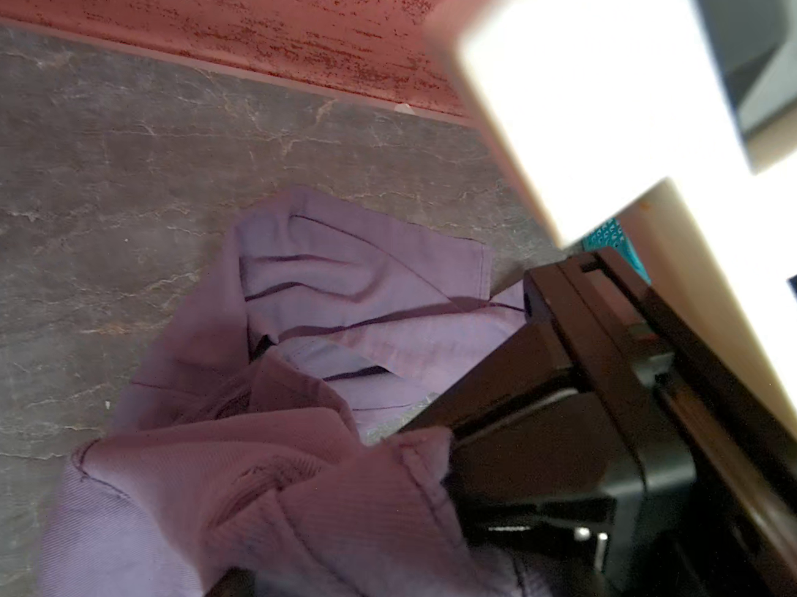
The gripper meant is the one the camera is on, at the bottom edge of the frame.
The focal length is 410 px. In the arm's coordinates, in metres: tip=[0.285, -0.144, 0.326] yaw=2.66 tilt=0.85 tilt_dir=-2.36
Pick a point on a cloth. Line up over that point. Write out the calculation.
Cloth: at (347, 539)
Where the gripper would land: (299, 519)
Offset right in the image ≈ -0.017 m, ignoring height (the point only appears right of the landing spot because of the viewpoint)
Offset up in the image ≈ 0.009 m, ignoring height (the point only appears below the landing spot because of the viewpoint)
Image right, in the arm's axes = (cos(yaw), sin(yaw)) = (cos(2.66), sin(2.66)) = (-0.886, 0.463)
Image up, in the arm's axes = (-sin(yaw), cos(yaw)) = (-0.463, -0.886)
Move = offset right × image right + offset up × image up = -0.017 × (-0.886, 0.463) + 0.009 × (-0.463, -0.886) = (0.011, -0.016) m
Target = tip + move = (0.285, -0.144) + (0.011, -0.016) = (0.296, -0.160) m
Length of the move = √(0.011² + (-0.016)²) = 0.019 m
Lined up before moving (within 0.02 m)? 0.019 < 0.02, so yes
